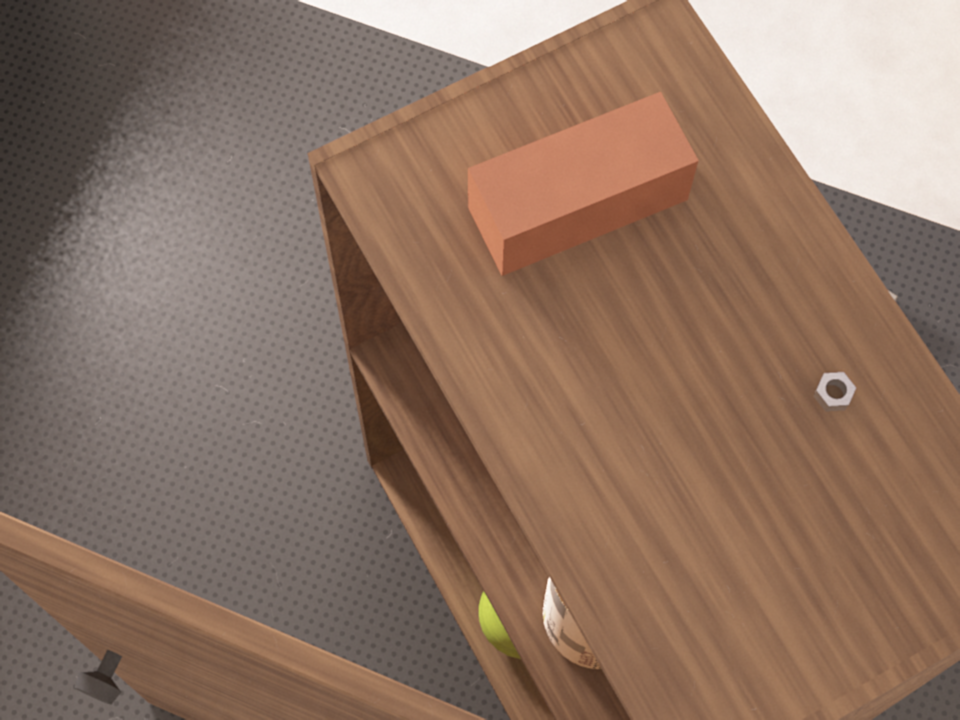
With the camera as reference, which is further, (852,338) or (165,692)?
(165,692)

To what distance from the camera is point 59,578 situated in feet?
2.576

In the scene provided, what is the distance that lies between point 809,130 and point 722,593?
4.998 feet

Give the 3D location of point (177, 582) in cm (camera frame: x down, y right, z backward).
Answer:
(17.0, -23.2, -128.4)

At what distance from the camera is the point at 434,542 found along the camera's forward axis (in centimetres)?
128.8

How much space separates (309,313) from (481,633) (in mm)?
298

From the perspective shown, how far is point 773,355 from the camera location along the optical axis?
0.798m

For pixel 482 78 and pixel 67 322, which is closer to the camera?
pixel 482 78

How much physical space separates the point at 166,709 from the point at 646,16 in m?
0.655

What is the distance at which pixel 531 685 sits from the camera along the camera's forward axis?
125.0 cm

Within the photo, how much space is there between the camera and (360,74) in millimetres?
1441

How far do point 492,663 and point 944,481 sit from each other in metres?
0.549

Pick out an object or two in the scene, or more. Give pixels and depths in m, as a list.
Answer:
- nut [838, 382]: 0.788 m

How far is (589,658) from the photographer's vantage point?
38.15 inches

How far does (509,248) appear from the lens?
2.575 feet

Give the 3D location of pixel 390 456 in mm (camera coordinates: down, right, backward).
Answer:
(76, -70, -1313)

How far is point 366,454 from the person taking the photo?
130.0 cm

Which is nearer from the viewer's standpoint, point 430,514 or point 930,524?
point 930,524
